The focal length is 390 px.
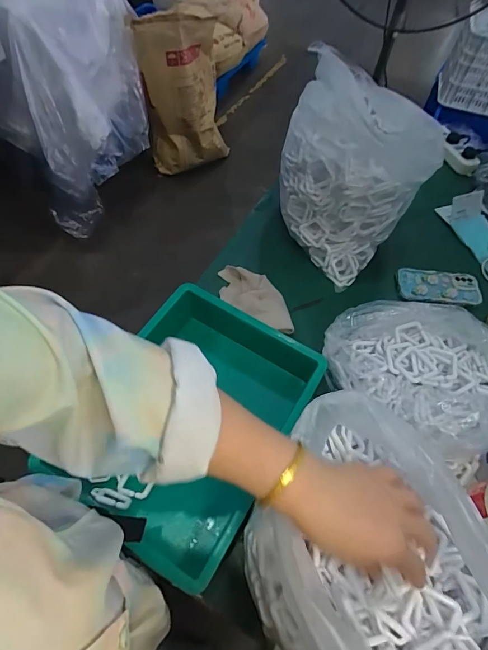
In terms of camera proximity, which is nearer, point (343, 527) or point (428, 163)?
point (343, 527)

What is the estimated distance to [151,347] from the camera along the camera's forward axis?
0.318 metres

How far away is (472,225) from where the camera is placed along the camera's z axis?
85.9 cm

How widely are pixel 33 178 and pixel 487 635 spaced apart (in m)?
1.907

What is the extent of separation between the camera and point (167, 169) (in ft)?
6.828

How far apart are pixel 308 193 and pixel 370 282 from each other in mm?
227

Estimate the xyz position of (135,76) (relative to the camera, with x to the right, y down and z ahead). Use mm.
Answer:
(-480, -1100, 1708)

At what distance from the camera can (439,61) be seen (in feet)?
6.164

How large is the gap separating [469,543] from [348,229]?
53.3 centimetres

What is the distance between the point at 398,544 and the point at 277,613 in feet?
0.508

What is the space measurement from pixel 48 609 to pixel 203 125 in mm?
2151

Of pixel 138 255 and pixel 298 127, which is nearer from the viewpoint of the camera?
pixel 298 127

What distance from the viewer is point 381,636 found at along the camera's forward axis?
354 mm

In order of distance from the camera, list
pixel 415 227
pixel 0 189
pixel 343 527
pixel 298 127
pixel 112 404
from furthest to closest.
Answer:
pixel 0 189 > pixel 415 227 > pixel 298 127 > pixel 343 527 > pixel 112 404

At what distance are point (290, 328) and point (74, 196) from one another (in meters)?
1.389

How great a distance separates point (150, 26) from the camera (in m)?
1.595

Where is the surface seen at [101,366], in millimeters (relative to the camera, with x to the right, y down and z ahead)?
(-101, 29, 273)

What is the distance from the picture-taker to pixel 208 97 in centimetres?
194.9

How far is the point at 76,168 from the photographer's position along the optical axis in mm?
1571

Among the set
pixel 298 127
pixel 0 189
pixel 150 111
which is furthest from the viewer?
pixel 150 111

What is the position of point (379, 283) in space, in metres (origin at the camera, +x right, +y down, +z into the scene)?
(0.274, -0.083, 0.777)

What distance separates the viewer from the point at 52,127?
1.527 metres

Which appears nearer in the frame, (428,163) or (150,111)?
(428,163)
